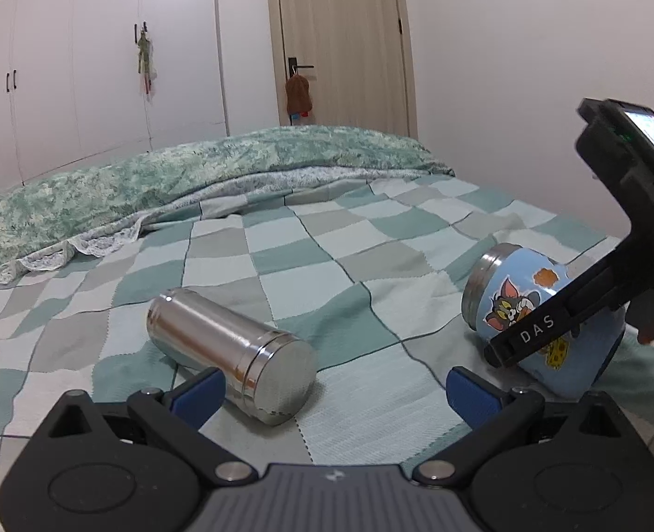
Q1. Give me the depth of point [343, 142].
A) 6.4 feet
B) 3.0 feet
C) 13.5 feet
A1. B)

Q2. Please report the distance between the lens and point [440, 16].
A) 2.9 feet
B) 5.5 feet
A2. B)

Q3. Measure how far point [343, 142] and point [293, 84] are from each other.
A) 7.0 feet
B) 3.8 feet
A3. B)

